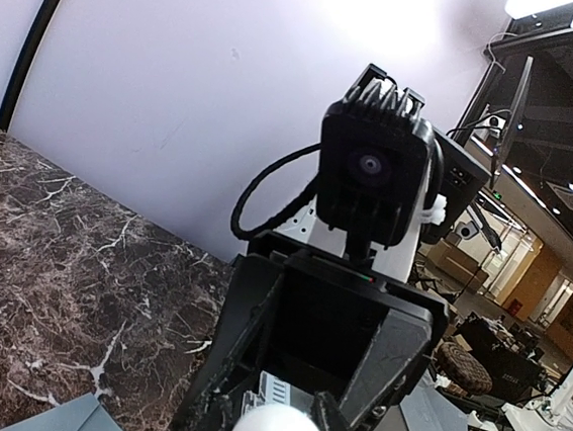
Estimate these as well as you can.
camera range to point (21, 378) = 23.4 cm
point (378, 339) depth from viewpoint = 12.3 cm
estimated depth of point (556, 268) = 359.6 cm
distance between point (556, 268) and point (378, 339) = 499.7 cm
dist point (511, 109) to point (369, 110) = 66.4 cm
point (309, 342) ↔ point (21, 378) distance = 28.7 cm
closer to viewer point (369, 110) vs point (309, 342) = point (369, 110)
